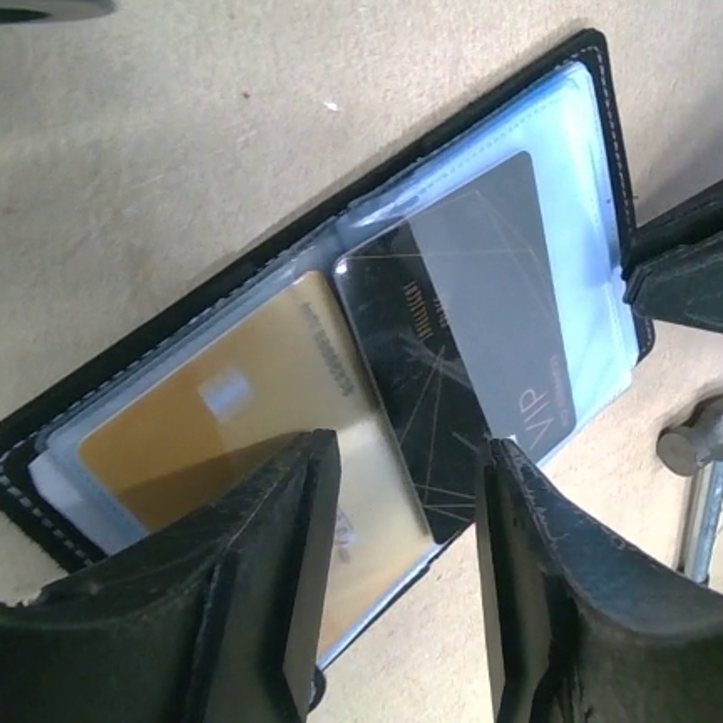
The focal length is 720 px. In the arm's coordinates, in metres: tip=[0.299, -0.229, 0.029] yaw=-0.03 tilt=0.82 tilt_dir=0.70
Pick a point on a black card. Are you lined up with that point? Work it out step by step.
Black card: at (444, 283)
Going straight down, the gripper lands at: (369, 426)
Gap right in the picture ≈ 0.018 m
Gap up in the picture ≈ 0.031 m
Picture right, in the arm's axes = (cos(yaw), sin(yaw)) = (cos(-0.03), sin(-0.03)) = (1.000, -0.030)
Picture up, in the arm's axes = (-sin(yaw), cos(yaw)) = (0.030, 1.000)
Move = gap right · picture right + gap up · picture up = 0.018 · (1.000, -0.030) + 0.031 · (0.030, 1.000) = (0.019, 0.030) m
Goal = tip + move = (0.299, -0.229) + (0.019, 0.030) = (0.318, -0.199) m
Length of the move = √(0.019² + 0.030²) = 0.036 m
Lined up (within 0.02 m)? 0.036 ≥ 0.02, so no
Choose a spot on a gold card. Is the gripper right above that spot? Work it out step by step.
Gold card: at (271, 384)
Going straight down, the gripper lands at: (369, 426)
Gap right in the picture ≈ -0.023 m
Gap up in the picture ≈ 0.016 m
Picture right, in the arm's axes = (cos(yaw), sin(yaw)) = (cos(-0.03), sin(-0.03)) = (1.000, -0.030)
Picture up, in the arm's axes = (-sin(yaw), cos(yaw)) = (0.030, 1.000)
Move = gap right · picture right + gap up · picture up = -0.023 · (1.000, -0.030) + 0.016 · (0.030, 1.000) = (-0.023, 0.017) m
Goal = tip + move = (0.299, -0.229) + (-0.023, 0.017) = (0.276, -0.212) m
Length of the move = √((-0.023)² + 0.017²) = 0.029 m
Lined up (within 0.02 m)? 0.029 ≥ 0.02, so no
